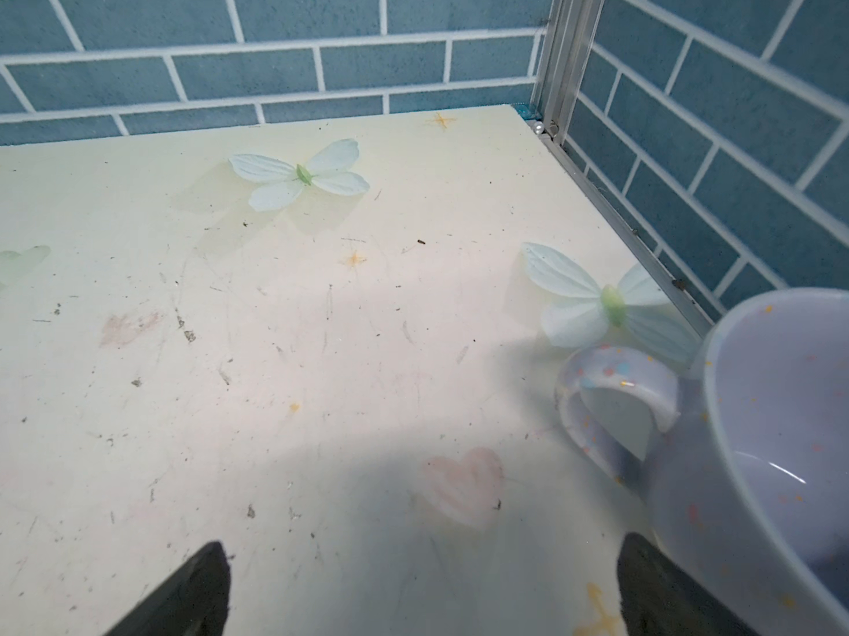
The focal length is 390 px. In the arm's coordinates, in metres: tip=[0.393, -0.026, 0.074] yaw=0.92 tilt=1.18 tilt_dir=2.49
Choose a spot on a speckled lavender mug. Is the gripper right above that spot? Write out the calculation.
Speckled lavender mug: at (826, 481)
Spot straight below the gripper: (411, 604)
Gap right in the image ≈ 0.161 m
Gap up in the image ≈ 0.032 m
Image right, in the arm's axes = (cos(yaw), sin(yaw)) = (cos(0.92), sin(0.92)) = (0.606, 0.796)
Image up, in the arm's axes = (-sin(yaw), cos(yaw)) = (-0.796, 0.606)
Move = gap right · image right + gap up · image up = 0.161 · (0.606, 0.796) + 0.032 · (-0.796, 0.606) = (0.072, 0.148) m
Target = tip + move = (0.393, -0.026) + (0.072, 0.148) = (0.465, 0.122) m
Distance to move = √(0.072² + 0.148²) = 0.165 m
Lined up (within 0.02 m)? 0.165 ≥ 0.02, so no
